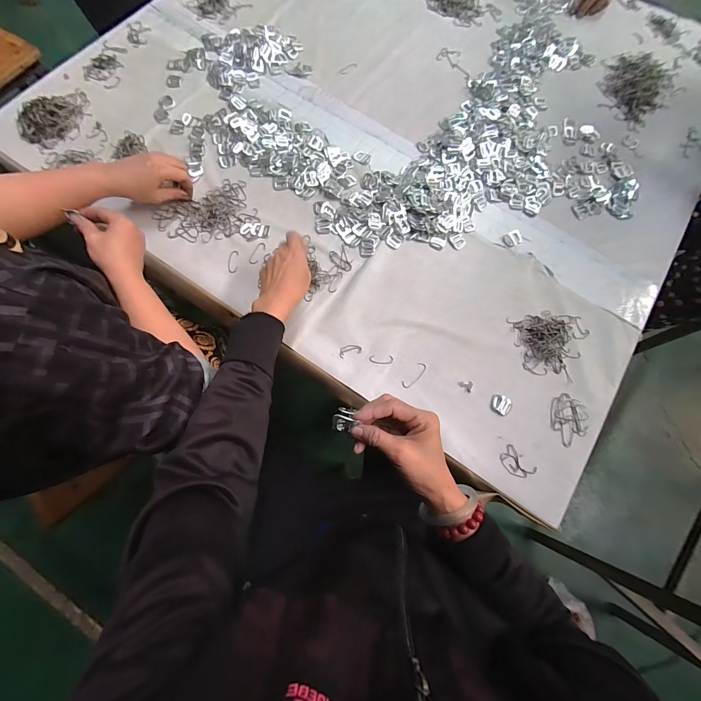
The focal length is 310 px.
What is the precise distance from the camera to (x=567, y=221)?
59.5cm

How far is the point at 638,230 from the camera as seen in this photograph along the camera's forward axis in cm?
57.9

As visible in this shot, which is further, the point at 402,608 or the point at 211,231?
the point at 211,231

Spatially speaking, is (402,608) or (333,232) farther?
(333,232)

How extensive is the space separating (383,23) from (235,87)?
15.13 inches

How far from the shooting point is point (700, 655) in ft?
2.782

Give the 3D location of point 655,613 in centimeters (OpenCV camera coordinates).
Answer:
(81.2, 70.2, 83.8)

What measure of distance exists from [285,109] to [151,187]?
1.065 feet

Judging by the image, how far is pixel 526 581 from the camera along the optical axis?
1.055 feet

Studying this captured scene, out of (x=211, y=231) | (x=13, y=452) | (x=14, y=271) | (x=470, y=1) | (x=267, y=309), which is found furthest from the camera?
(x=470, y=1)

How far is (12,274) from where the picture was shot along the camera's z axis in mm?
192

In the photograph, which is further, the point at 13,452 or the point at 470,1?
the point at 470,1

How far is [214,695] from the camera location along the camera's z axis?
6.14 inches

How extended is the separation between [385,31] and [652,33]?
630mm

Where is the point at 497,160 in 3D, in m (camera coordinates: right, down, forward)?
(0.286, -0.370, 0.611)

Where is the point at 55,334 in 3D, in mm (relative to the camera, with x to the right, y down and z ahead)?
(-191, -10, 203)

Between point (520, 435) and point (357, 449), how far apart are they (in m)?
0.300

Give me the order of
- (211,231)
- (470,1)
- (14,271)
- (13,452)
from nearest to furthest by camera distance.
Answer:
(14,271) < (13,452) < (211,231) < (470,1)

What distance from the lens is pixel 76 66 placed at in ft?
2.153

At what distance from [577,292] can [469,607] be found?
515 millimetres

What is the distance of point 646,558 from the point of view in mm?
1136

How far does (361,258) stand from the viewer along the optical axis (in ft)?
1.803

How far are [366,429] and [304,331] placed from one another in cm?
23.6
